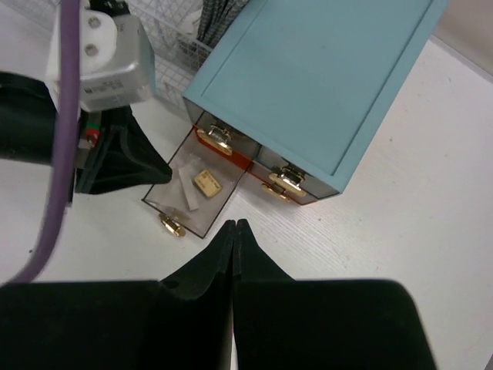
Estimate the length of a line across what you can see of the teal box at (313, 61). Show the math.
Actual span ≈ 16.0 cm
Endpoints: (236, 18), (390, 104)
Span in the image = √((390 − 236)² + (104 − 18)²) = 176 px
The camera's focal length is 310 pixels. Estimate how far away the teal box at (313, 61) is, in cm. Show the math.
Depth = focal length × actual span ÷ span in the image = 310 × 16.0 ÷ 176 = 28.2 cm
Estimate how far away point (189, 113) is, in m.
0.30
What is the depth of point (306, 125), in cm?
26.7
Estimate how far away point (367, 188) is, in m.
0.41
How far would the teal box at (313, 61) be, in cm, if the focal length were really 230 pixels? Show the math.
Depth = focal length × actual span ÷ span in the image = 230 × 16.0 ÷ 176 = 20.9 cm
